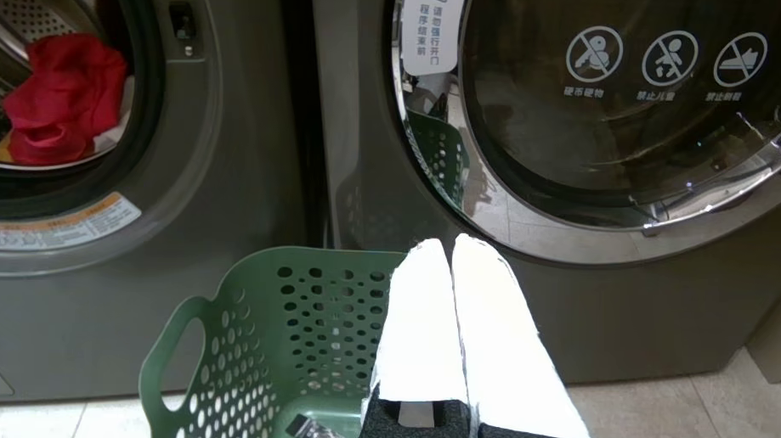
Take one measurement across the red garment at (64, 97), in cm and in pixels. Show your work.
True span ≈ 16.7 cm
Opposite edges: (64, 35), (64, 161)
Apparent span = 161 − 35 = 126 px
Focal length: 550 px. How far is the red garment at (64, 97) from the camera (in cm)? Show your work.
Distance from the camera = focal length × true span ÷ apparent span = 550 × 16.7 ÷ 126 = 72.9 cm
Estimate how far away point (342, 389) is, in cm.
86.3
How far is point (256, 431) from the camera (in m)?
0.762
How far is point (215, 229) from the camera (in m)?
0.677
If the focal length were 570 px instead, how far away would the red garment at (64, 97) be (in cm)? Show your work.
Distance from the camera = focal length × true span ÷ apparent span = 570 × 16.7 ÷ 126 = 75.5 cm
